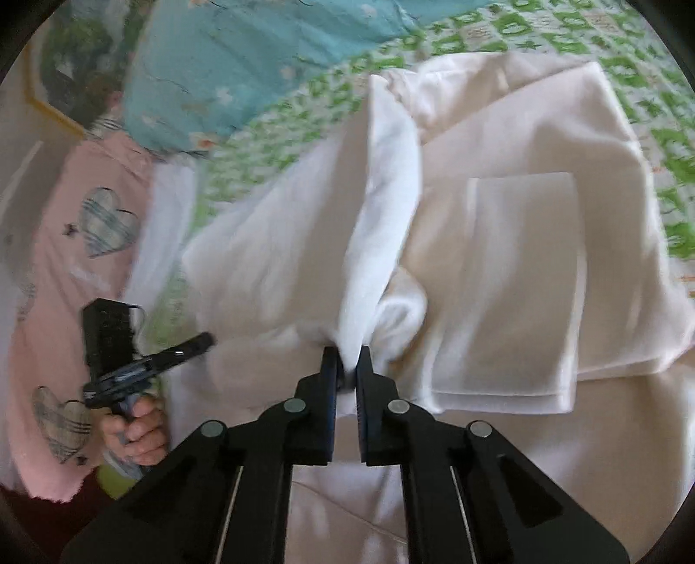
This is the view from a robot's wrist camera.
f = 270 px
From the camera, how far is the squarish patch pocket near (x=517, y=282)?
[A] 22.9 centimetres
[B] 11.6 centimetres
B

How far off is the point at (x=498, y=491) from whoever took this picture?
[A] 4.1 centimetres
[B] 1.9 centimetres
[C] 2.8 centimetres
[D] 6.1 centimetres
A

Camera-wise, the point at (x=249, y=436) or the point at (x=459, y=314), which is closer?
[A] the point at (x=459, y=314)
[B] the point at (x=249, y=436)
B

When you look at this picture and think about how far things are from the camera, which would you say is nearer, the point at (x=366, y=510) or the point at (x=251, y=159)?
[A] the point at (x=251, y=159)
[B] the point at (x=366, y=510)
B

